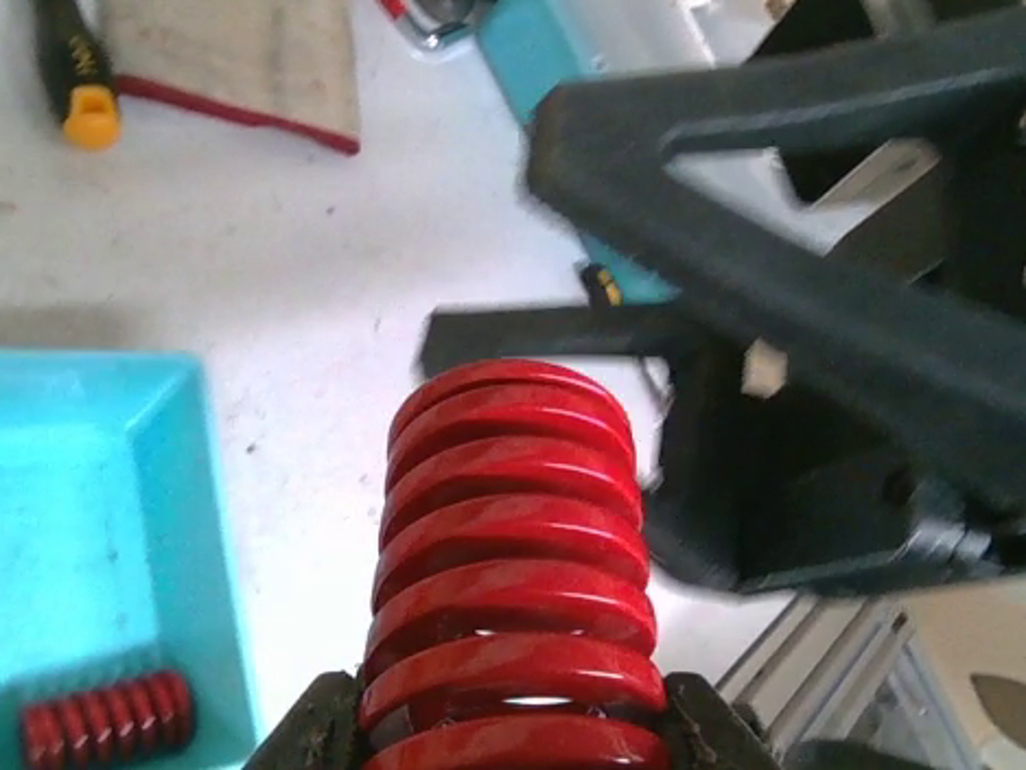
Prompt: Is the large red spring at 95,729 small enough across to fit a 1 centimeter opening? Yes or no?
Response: no

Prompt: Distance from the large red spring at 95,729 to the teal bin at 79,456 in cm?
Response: 10.9 centimeters

